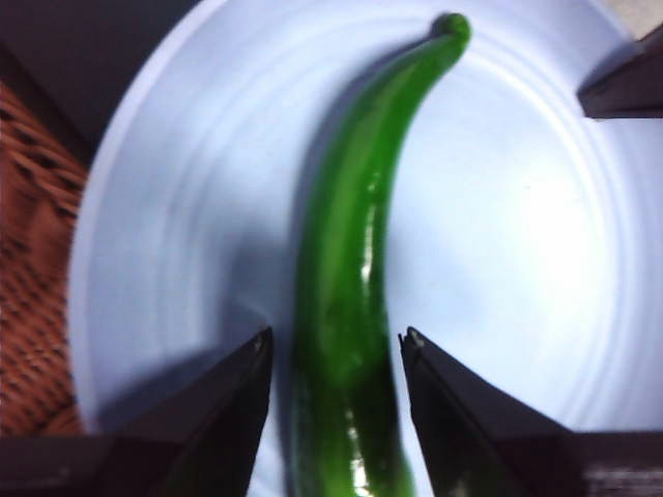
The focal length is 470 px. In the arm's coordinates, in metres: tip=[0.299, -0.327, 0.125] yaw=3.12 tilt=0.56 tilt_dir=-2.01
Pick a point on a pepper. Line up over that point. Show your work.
Pepper: at (346, 439)
Going straight down, the gripper lands at: (338, 344)
Offset right in the picture: about 0.002 m
Offset up in the picture: about -0.025 m
Picture right, in the arm's axes = (cos(yaw), sin(yaw)) = (cos(3.12), sin(3.12)) = (-1.000, 0.022)
Picture up, in the arm's axes = (-sin(yaw), cos(yaw)) = (-0.022, -1.000)
Move = offset right * picture right + offset up * picture up = 0.002 * (-1.000, 0.022) + (-0.025) * (-0.022, -1.000) = (-0.001, 0.025) m
Target = tip + move = (0.299, -0.327) + (-0.001, 0.025) = (0.298, -0.302) m
Length of the move = sqrt((-0.001)^2 + 0.025^2) = 0.025 m
Lined up before moving (within 0.02 m)? 0.025 >= 0.02, so no
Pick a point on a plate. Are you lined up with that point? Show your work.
Plate: at (525, 225)
Going straight down, the gripper lands at: (338, 344)
Offset right in the picture: about 0.084 m
Offset up in the picture: about 0.044 m
Picture right, in the arm's axes = (cos(yaw), sin(yaw)) = (cos(3.12), sin(3.12)) = (-1.000, 0.022)
Picture up, in the arm's axes = (-sin(yaw), cos(yaw)) = (-0.022, -1.000)
Move = offset right * picture right + offset up * picture up = 0.084 * (-1.000, 0.022) + 0.044 * (-0.022, -1.000) = (-0.085, -0.042) m
Target = tip + move = (0.299, -0.327) + (-0.085, -0.042) = (0.214, -0.369) m
Length of the move = sqrt((-0.085)^2 + (-0.042)^2) = 0.095 m
Lined up (within 0.02 m)? 0.095 >= 0.02, so no
